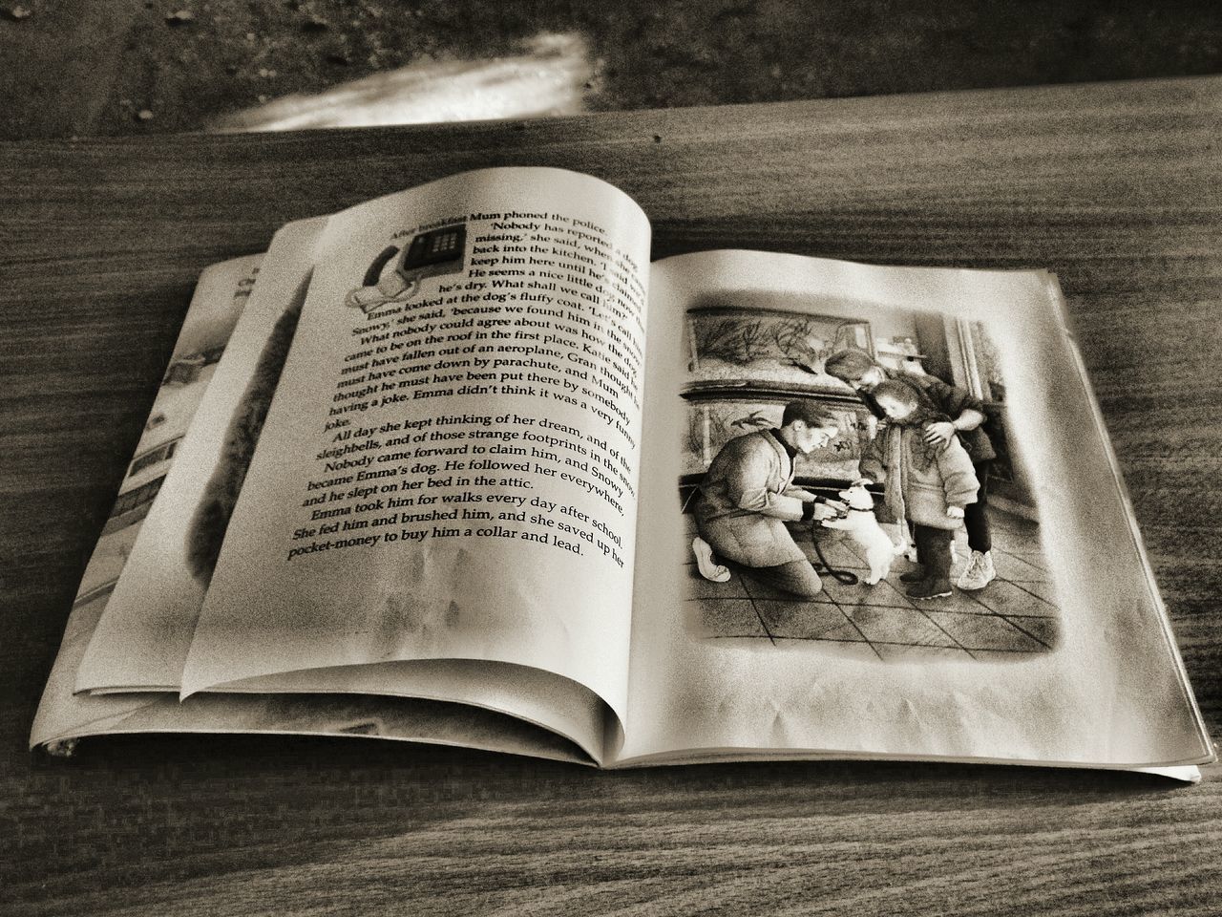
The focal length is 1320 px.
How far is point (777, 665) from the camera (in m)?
0.30
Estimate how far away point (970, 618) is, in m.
0.31
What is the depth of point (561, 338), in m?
0.34
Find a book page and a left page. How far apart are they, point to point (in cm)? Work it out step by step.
Book page: pixel (951, 501), depth ≈ 33.1 cm
Left page: pixel (446, 444), depth ≈ 31.7 cm
Gap across the image ≈ 12.6 cm
Depth gap = 33.1 − 31.7 = 1.4 cm
Straight-line distance = √(gap across the image² + depth gap²) = √(12.6² + 1.4²) = 12.7 cm
